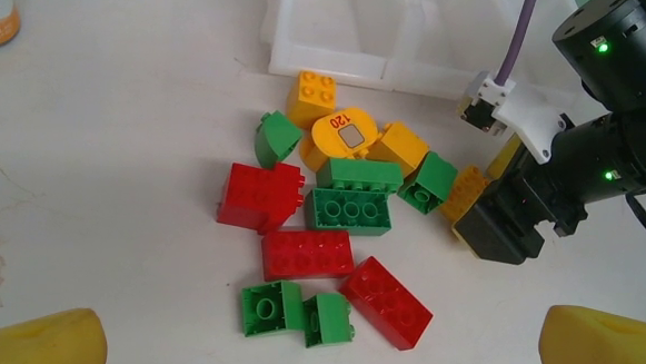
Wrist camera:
Sweeping your eyes across this photo in one direction, from which side, right or left, should you start so that the yellow brick located at column 311, row 96 is seen before the green brick located at column 426, row 189?
A) left
B) right
A
Which side of the green brick located at column 426, row 189 is the inner side, facing the yellow brick located at column 311, row 96, in the image, right or left?
A) right
B) left
B
